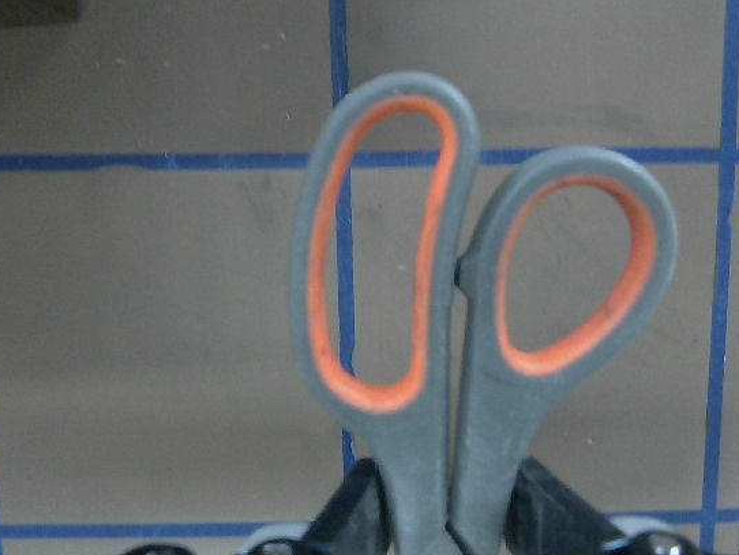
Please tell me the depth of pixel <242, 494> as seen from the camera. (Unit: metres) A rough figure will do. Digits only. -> 0.42
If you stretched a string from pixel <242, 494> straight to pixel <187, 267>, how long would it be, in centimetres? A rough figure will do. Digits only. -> 15
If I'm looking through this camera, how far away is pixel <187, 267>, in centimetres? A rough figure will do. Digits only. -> 40
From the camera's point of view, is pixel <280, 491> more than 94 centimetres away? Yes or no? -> no
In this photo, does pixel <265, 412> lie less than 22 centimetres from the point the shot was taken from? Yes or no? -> no
